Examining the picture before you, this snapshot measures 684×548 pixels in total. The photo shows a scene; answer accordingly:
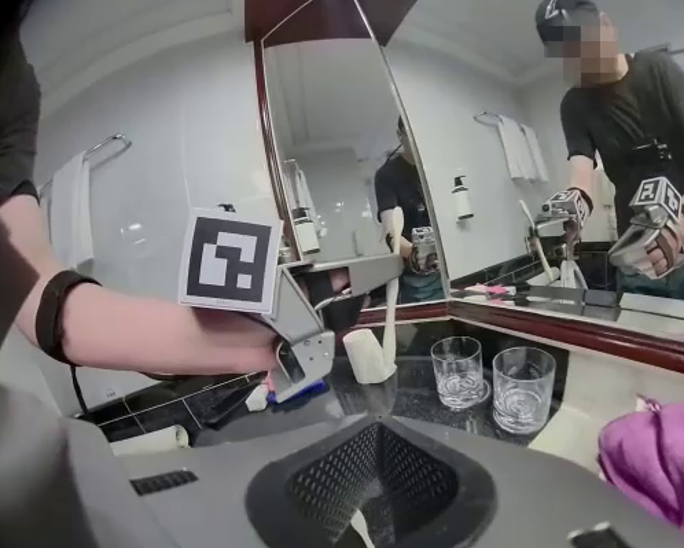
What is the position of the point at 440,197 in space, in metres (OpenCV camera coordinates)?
(0.361, -0.306, 0.723)

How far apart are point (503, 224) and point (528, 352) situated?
2.955ft

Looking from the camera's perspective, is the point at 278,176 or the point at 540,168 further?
the point at 540,168

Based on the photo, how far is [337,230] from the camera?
170.8cm

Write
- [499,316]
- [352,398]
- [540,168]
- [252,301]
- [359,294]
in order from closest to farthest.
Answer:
[252,301] < [359,294] < [499,316] < [352,398] < [540,168]

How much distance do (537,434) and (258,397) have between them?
524mm

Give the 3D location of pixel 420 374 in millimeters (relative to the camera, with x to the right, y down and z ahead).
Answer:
(156, 202, 363)

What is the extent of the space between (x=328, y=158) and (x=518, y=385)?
1.924 metres

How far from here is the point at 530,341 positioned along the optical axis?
0.200 metres

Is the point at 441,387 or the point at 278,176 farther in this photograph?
the point at 278,176

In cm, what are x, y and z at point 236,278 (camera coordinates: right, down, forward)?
(-6.8, 0.1, 13.1)

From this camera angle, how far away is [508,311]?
0.237 m

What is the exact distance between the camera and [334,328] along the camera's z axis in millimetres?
194

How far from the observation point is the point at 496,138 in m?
0.841

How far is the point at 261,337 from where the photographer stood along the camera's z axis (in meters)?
0.163

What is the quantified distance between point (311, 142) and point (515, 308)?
181.3 centimetres

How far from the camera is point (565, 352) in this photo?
0.150 meters

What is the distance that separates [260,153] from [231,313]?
0.595m

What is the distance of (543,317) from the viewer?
18.3 centimetres

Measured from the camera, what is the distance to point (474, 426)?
0.635 feet

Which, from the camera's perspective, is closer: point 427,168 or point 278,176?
point 278,176

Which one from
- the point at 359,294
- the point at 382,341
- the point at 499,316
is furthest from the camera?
the point at 382,341

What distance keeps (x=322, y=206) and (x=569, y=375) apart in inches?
68.53
